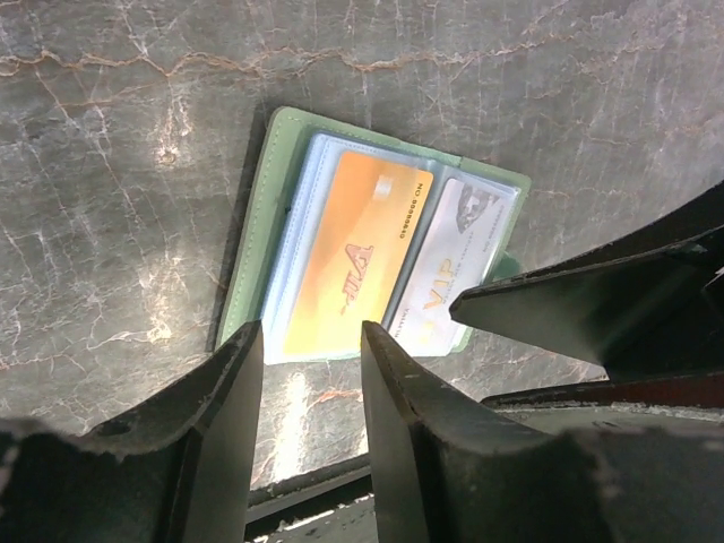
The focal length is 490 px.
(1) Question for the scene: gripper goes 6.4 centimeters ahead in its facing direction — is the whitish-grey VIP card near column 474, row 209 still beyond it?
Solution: yes
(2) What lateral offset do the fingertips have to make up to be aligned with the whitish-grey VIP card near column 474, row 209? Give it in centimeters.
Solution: 7.7 right
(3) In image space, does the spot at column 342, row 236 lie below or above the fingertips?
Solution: above
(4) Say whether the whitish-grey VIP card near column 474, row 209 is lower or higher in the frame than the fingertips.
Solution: higher
